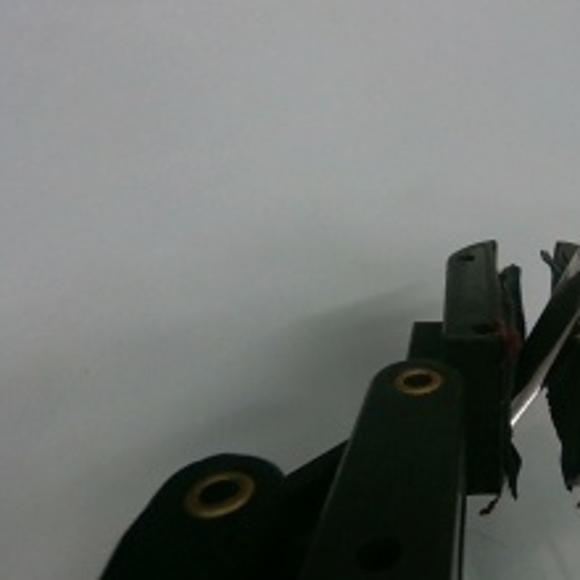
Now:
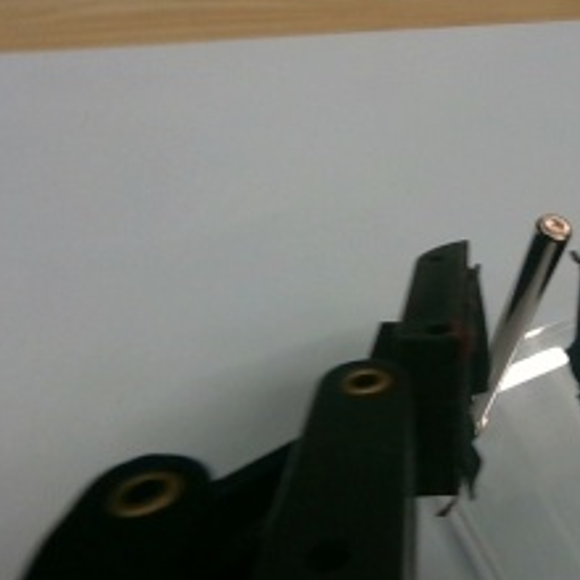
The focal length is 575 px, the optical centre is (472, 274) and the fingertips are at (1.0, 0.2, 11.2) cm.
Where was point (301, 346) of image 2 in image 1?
[316, 320]
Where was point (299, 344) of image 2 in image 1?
[311, 317]
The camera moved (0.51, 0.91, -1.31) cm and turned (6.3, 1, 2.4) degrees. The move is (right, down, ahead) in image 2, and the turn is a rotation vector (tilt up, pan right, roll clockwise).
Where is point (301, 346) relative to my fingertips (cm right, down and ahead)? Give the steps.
Match in image 1: (316, 320)
Lens distortion: small
Without the rotation = (316, 320) rotated by (-6.3, -1, -2.4) degrees = (306, 392)
Disparity in y = 392 − 346 = 46 px
Pixels from centre = 392 − 274 = 118 px
Depth = (focal length × move down − pixels from centre × move ahead) ÷ disparity = (575 × 0.91 − 118 × (-1.31)) ÷ 46 = (523.25 − (-154.58)) ÷ 46 = 677.83 ÷ 46 = 14.7 cm
Right of the camera = (x − centre x) × depth ÷ focal length = (301 − 472) × 14.7 ÷ 575 = -4.4 cm
Down from the camera = (y − centre y) × depth ÷ focal length = (346 − 274) × 14.7 ÷ 575 = 1.8 cm
From the fingertips = (right, down, depth) − fingertips = (-4.4, 1.8, 14.7) − (1.0, 0.2, 11.2) = (-5.4, 1.6, 3.5) cm
Between the fingers? no
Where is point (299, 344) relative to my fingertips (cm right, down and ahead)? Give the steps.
Match in image 1: (311, 317)
Lens distortion: small
Without the rotation = (311, 317) rotated by (-6.3, -1, -2.4) degrees = (301, 389)
Disparity in y = 389 − 344 = 45 px
Pixels from centre = 389 − 274 = 115 px
Depth = (focal length × move down − pixels from centre × move ahead) ÷ disparity = (575 × 0.91 − 115 × (-1.31)) ÷ 45 = (523.25 − (-150.65)) ÷ 45 = 673.9 ÷ 45 = 15.0 cm
Right of the camera = (x − centre x) × depth ÷ focal length = (299 − 472) × 15.0 ÷ 575 = -4.5 cm
Down from the camera = (y − centre y) × depth ÷ focal length = (344 − 274) × 15.0 ÷ 575 = 1.8 cm
From the fingertips = (right, down, depth) − fingertips = (-4.5, 1.8, 15.0) − (1.0, 0.2, 11.2) = (-5.5, 1.6, 3.8) cm
Between the fingers? no
